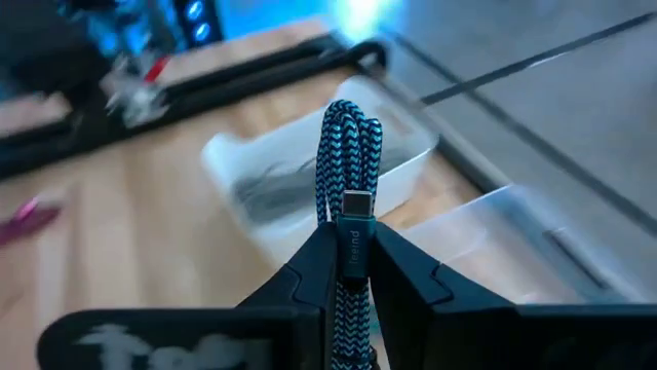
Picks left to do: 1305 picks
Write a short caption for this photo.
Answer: A black gripper holds a folded blue and black braided cable in front of a blurry background.
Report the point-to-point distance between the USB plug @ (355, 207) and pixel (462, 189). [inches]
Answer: about 12.2 in
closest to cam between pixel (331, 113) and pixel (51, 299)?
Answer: pixel (331, 113)
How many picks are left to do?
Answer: There are 1305 picks left to do.
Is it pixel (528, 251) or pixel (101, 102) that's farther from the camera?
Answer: pixel (101, 102)
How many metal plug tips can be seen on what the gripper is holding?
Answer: Just one metal plug tip can be seen.
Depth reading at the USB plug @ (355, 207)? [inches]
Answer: about 3.7 in
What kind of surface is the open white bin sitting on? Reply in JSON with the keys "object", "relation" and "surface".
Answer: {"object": "open white bin", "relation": "on", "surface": "light wood-coloured surface"}
